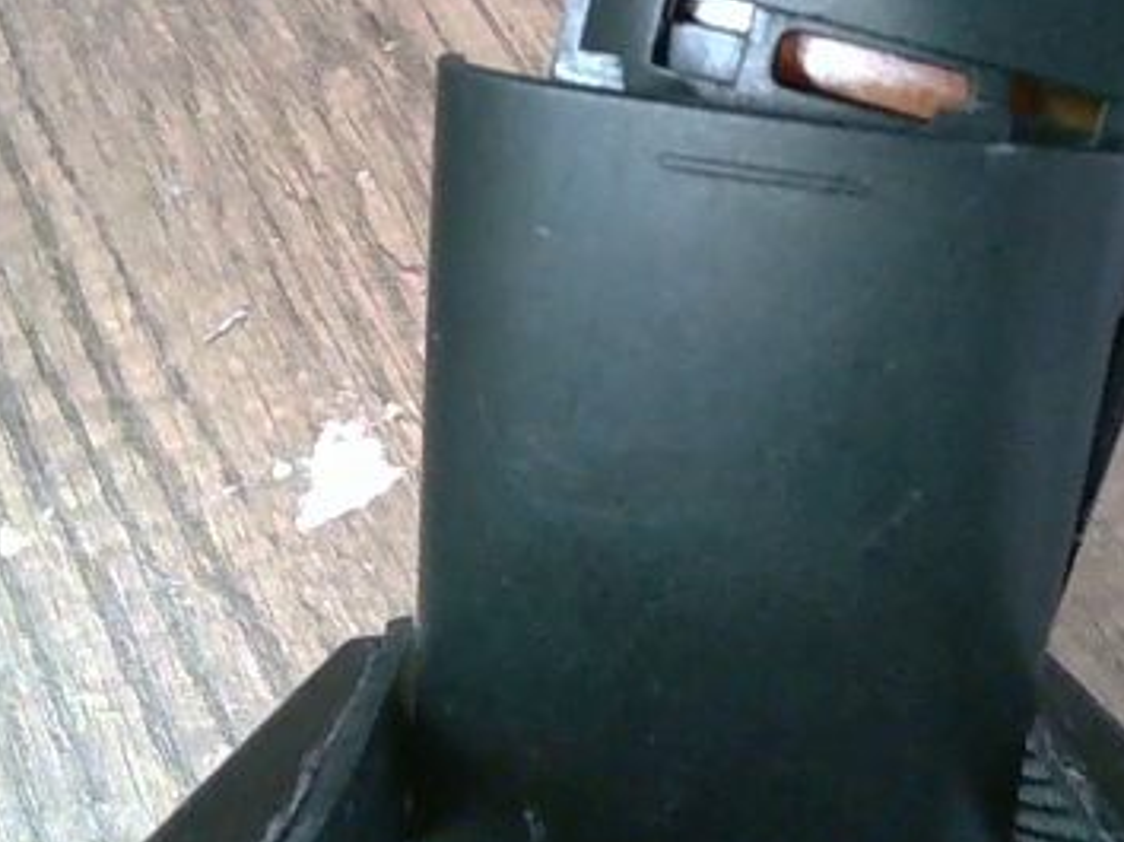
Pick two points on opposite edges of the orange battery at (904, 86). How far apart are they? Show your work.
True size ≈ 1.2 cm
Opposite edges: (776, 54), (976, 104)
Size in the image = √((976 - 776)² + (104 - 54)²) = 206 px
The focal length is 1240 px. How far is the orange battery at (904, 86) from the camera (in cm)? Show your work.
Distance from the camera = focal length · true size / size in the image = 1240 · 1.2 / 206 = 7.2 cm
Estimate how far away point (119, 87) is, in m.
0.25
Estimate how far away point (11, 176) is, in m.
0.24
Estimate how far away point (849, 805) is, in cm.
7.7
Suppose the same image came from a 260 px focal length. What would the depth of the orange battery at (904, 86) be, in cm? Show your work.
Distance from the camera = focal length · true size / size in the image = 260 · 1.2 / 206 = 1.5 cm
